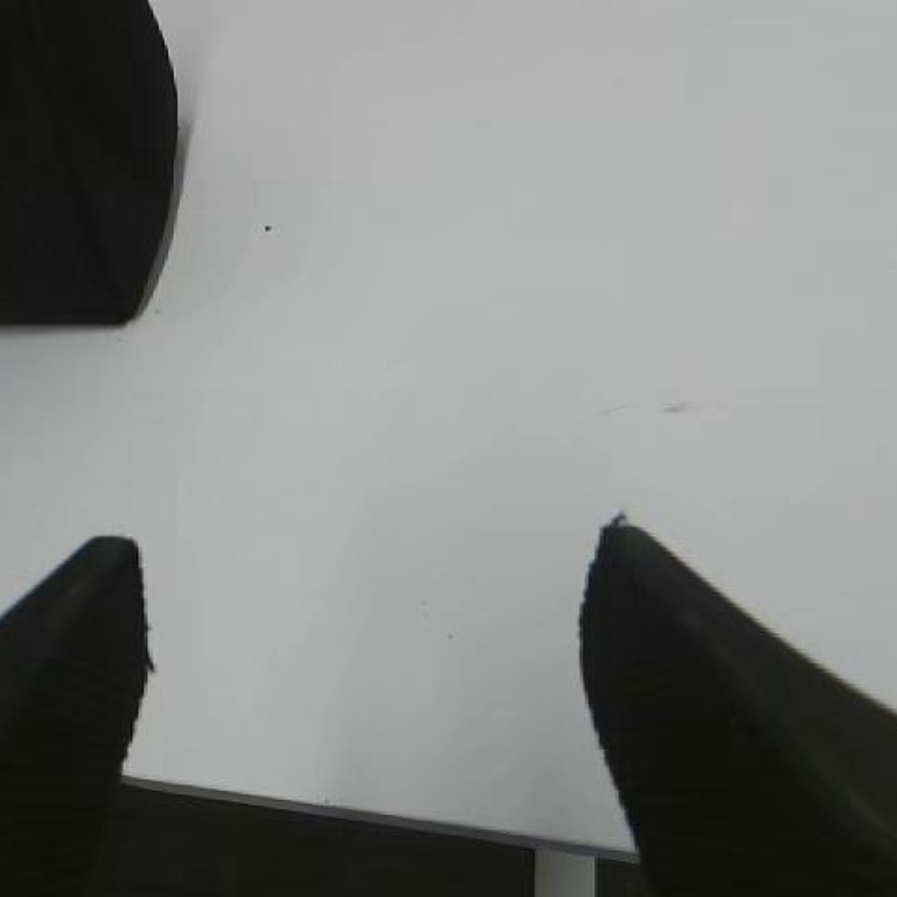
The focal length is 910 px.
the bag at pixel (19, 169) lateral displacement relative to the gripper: Left: 5.2 in.
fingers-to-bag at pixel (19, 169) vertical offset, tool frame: Up: 0.4 in.
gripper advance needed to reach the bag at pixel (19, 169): 10.8 in.
